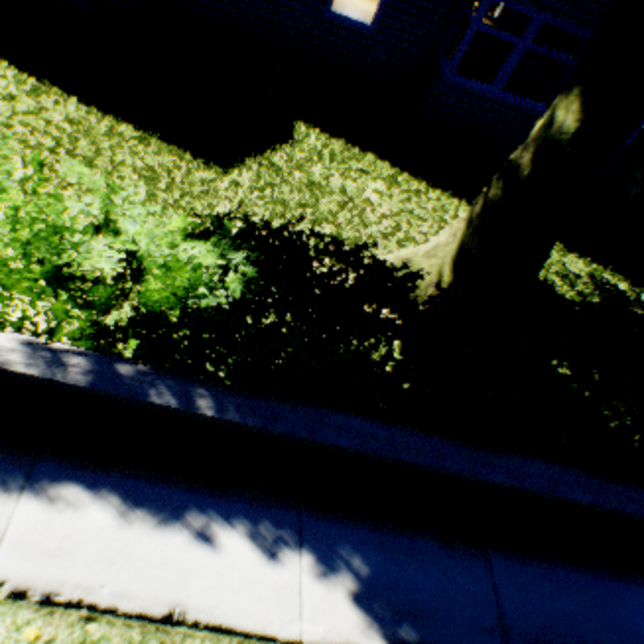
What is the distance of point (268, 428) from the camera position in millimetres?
5010

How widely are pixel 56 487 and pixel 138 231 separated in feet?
6.76

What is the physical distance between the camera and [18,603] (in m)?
4.05

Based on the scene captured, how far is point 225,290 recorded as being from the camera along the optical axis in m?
4.61

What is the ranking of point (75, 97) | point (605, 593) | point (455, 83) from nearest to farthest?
point (605, 593)
point (75, 97)
point (455, 83)

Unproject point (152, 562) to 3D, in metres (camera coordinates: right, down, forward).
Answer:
(-1.27, 1.78, 4.59)

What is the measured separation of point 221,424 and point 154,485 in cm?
75

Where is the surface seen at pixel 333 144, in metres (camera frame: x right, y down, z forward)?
(0.15, -2.99, 10.66)

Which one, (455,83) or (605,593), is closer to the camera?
(605,593)

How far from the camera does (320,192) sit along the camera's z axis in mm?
9403

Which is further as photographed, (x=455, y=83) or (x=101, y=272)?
(x=455, y=83)

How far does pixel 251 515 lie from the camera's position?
518cm

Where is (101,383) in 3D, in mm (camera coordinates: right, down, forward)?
(-1693, 464, 4663)

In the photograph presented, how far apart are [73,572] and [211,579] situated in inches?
39.4

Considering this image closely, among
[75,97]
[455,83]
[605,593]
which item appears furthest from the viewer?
[455,83]

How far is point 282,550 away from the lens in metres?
5.07

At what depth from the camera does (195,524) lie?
4.93 metres

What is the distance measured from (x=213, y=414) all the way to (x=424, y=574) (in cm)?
228

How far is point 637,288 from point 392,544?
7589 mm

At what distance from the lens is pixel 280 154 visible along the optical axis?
32.3 feet

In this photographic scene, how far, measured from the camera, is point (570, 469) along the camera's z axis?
236 inches

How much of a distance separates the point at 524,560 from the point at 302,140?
7.20 m

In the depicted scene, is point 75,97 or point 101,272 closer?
point 101,272
